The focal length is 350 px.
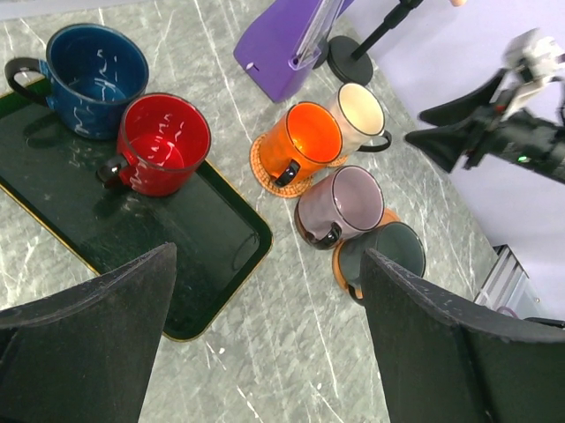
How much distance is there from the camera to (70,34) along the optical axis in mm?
328

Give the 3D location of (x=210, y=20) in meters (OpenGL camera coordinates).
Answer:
(-0.110, 0.300, -0.532)

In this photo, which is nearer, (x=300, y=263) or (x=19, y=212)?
(x=19, y=212)

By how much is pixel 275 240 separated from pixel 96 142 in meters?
0.250

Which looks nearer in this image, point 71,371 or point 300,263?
point 71,371

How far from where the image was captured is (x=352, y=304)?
509mm

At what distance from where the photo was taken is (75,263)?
350mm

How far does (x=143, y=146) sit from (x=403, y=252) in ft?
1.194

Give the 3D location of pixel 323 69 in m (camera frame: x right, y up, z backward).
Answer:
(0.077, 0.265, -0.631)

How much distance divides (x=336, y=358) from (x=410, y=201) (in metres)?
0.325

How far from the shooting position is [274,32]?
47.6cm

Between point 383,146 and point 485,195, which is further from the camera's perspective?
point 485,195

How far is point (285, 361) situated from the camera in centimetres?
43.2

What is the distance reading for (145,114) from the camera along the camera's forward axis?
36.7 centimetres

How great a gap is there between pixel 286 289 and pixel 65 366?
0.396m

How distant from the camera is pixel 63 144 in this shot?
37.4 centimetres

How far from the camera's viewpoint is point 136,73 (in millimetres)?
367

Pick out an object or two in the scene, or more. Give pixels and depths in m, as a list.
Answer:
- black tray (204, 265): 0.412 m
- red cup (163, 144): 0.415 m
- navy cup (93, 70): 0.382 m
